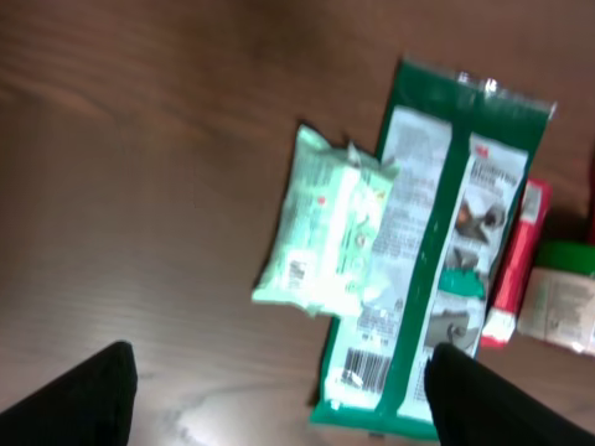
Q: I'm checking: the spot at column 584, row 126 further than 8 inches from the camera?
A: yep
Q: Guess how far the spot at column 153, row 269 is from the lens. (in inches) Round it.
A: 12 inches
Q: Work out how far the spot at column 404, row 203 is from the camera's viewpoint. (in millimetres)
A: 328 millimetres
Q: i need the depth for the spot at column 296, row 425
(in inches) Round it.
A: 13 inches
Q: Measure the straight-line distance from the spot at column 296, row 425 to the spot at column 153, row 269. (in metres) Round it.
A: 0.17 metres
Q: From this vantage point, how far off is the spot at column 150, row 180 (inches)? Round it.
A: 11 inches
